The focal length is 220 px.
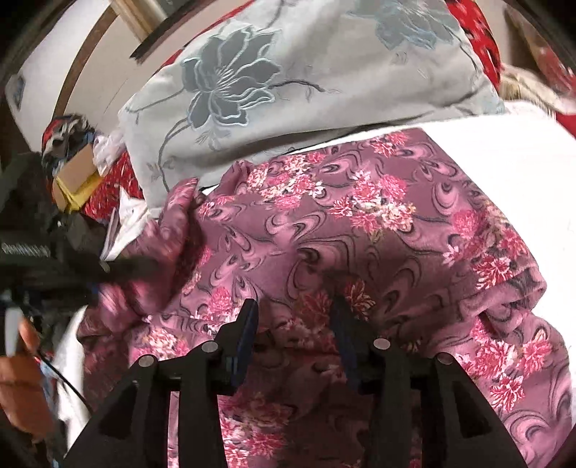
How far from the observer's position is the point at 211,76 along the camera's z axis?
0.222 meters

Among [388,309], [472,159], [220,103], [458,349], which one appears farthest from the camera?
[220,103]

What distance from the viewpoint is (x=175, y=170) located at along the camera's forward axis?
309mm

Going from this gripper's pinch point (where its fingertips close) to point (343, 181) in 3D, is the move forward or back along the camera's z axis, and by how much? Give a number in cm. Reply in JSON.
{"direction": "forward", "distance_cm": 3.5}

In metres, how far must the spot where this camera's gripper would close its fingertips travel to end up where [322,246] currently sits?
0.041

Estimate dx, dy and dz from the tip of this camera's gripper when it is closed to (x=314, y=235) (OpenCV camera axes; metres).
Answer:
(0.013, -0.044, 0.011)

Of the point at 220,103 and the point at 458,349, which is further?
the point at 220,103

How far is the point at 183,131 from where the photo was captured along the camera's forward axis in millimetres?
267

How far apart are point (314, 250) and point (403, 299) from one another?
60 millimetres

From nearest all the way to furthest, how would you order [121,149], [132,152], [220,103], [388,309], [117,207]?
[388,309], [220,103], [132,152], [121,149], [117,207]

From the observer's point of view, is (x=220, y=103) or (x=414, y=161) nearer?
(x=414, y=161)

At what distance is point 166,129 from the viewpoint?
0.886ft

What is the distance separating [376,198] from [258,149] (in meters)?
0.197

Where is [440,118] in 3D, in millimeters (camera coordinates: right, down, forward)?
(181, -156, 190)

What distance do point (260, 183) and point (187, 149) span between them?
15.5cm

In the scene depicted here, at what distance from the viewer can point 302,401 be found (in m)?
0.087

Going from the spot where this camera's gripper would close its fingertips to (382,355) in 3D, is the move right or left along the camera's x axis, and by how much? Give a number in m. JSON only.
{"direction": "right", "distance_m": 0.032}

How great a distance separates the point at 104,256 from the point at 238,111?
0.570 meters

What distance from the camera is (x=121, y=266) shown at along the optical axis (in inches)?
4.42

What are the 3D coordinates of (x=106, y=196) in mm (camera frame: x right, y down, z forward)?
(-692, -187, 594)

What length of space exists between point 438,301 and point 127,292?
202 mm

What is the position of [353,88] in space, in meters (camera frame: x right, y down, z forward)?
(0.070, -0.180, 0.197)

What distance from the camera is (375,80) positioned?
0.184 meters

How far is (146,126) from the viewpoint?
0.903 feet

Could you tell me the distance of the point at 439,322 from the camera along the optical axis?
86 mm

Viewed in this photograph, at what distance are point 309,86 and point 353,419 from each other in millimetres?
296

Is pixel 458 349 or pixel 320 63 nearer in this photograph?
pixel 458 349
